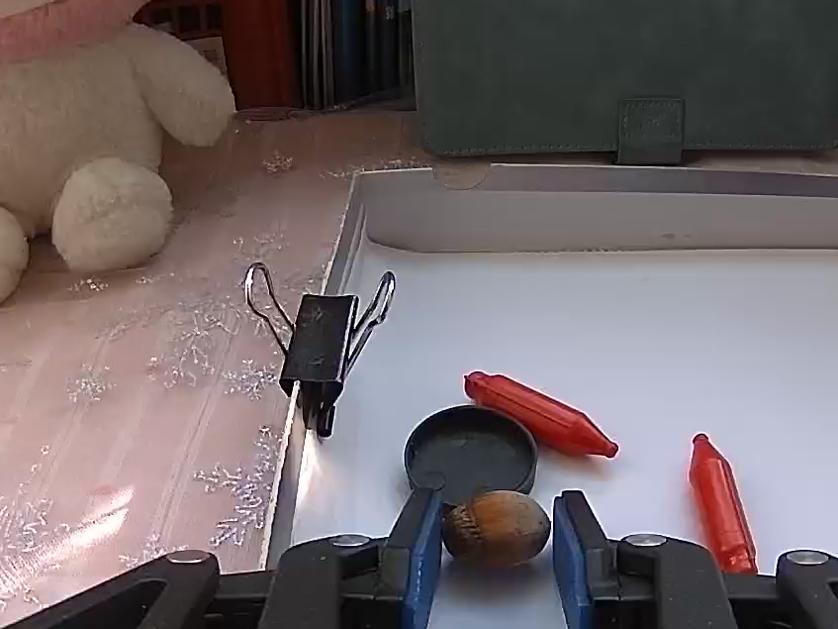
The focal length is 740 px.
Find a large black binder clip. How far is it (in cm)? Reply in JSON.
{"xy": [321, 350], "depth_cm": 17.7}
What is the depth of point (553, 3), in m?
0.30
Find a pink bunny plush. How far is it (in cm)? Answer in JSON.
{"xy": [12, 1], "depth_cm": 20.1}
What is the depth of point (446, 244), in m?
0.27
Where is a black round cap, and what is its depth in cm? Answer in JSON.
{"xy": [472, 450], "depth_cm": 19.1}
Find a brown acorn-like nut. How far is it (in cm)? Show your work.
Location: (497, 528)
Edge pixels: (495, 489), (495, 570)
Apparent size = 570 - 489 = 81 px
Physical size ≈ 1.8 cm
Depth = focal length × physical size / apparent size = 740 × 1.8 / 81 = 16.4 cm
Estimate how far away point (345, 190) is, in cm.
30.4
